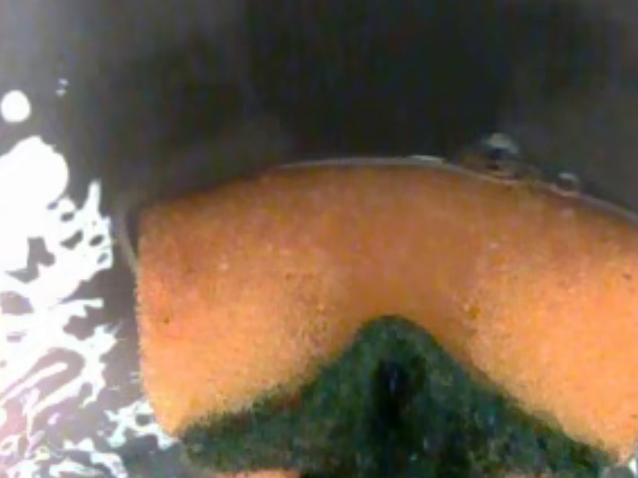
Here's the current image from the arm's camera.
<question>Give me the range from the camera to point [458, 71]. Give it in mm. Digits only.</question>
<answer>75</answer>
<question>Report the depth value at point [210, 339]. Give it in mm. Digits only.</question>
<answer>80</answer>
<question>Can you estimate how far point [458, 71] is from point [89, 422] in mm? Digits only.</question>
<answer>63</answer>
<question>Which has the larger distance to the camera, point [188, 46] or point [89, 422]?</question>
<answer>point [89, 422]</answer>
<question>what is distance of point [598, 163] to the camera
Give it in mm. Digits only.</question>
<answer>78</answer>
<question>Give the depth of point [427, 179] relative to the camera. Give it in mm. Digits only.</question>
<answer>75</answer>
